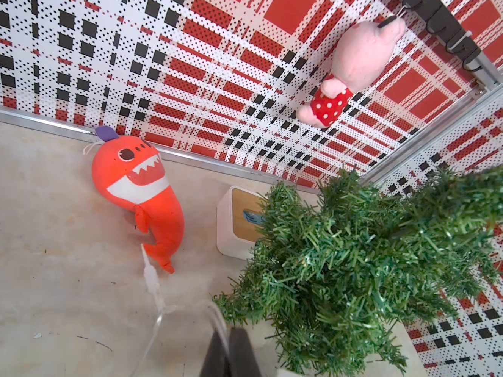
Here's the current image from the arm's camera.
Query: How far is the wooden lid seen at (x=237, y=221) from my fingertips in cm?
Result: 39.4 cm
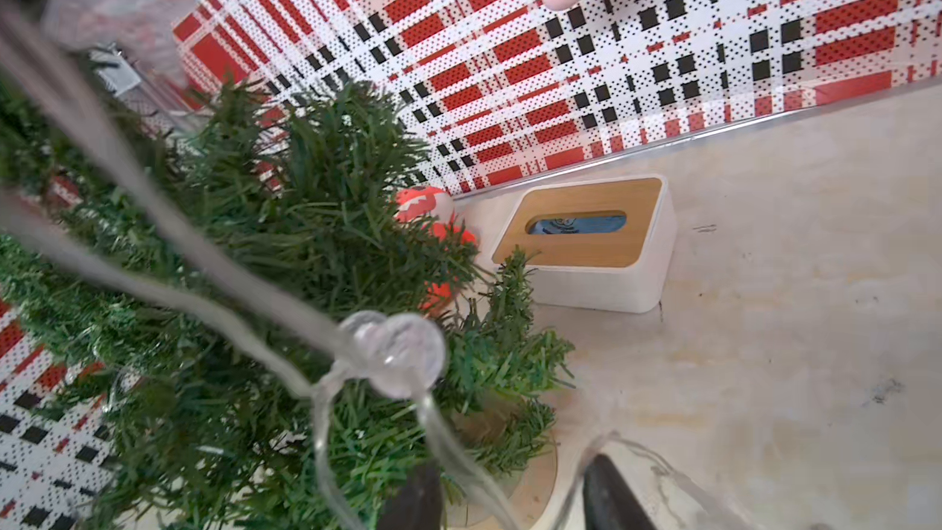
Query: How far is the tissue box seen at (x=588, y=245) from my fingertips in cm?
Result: 32.4 cm
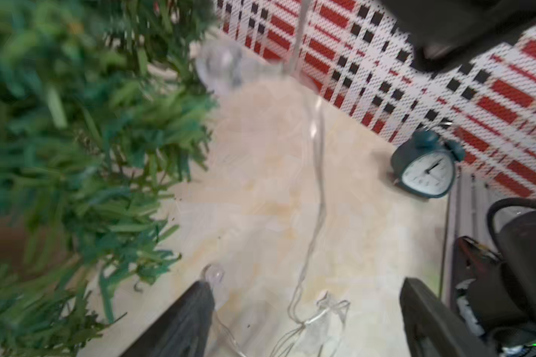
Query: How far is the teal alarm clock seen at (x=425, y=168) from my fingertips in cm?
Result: 35.2 cm
